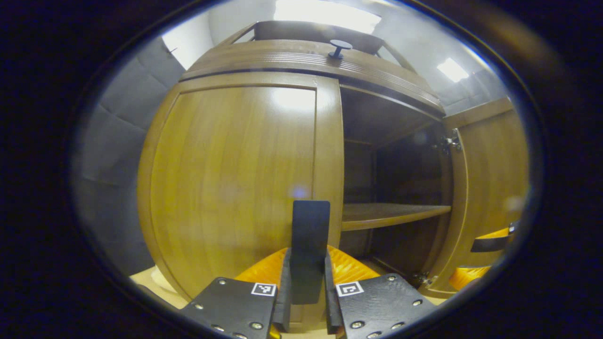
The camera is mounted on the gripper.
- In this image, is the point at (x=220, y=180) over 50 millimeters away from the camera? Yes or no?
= yes
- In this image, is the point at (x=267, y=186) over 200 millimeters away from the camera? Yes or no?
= no
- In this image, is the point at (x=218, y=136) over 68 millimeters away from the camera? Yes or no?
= yes
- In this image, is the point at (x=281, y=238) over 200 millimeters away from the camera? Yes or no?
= no
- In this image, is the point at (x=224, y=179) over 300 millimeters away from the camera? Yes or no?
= no
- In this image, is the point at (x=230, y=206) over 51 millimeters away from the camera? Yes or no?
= yes
